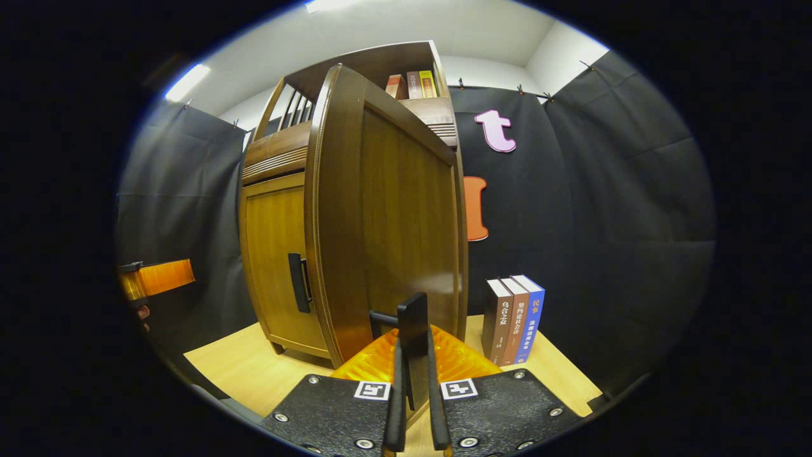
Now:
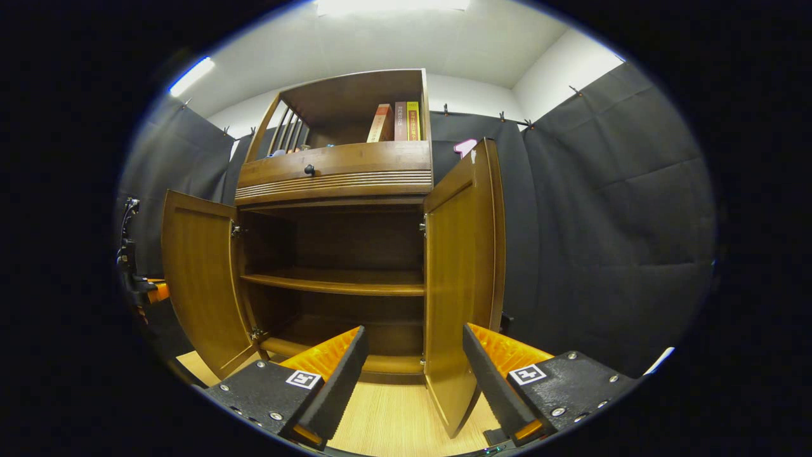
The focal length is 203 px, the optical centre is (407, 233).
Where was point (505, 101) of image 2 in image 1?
[521, 78]
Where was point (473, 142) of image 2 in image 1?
[492, 113]
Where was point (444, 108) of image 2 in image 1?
[459, 82]
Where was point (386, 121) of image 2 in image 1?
[399, 89]
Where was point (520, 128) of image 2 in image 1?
[540, 101]
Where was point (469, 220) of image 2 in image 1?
moved
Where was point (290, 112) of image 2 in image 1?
[298, 94]
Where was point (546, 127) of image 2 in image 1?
[566, 99]
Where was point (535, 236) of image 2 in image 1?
[568, 210]
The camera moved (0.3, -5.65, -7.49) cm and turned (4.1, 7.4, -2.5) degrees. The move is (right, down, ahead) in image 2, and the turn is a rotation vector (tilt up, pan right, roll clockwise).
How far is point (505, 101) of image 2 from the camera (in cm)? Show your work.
In image 1: (521, 78)
Lens distortion: too large to triangulate
Depth ≈ 155.0 cm
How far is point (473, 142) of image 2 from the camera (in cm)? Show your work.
In image 1: (492, 113)
Lens distortion: too large to triangulate
Depth ≈ 104.8 cm
